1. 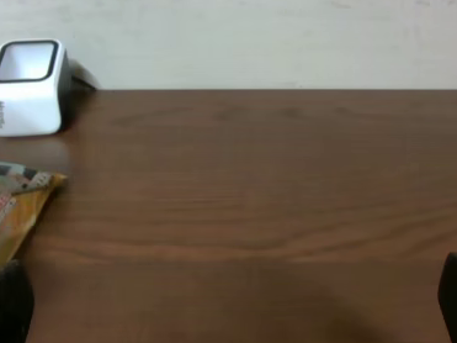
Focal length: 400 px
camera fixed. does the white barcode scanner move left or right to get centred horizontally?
right
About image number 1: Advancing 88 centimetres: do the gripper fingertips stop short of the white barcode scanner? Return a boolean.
False
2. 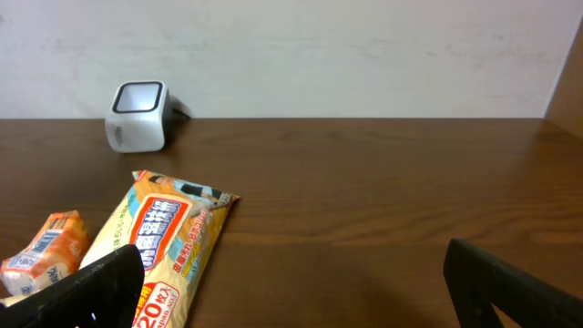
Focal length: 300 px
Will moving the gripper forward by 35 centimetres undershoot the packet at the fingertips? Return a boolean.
False
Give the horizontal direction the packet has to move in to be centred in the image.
right
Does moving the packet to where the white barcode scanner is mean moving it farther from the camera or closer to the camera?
farther
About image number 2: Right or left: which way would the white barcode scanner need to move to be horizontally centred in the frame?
right
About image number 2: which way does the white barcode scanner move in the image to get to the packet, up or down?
down
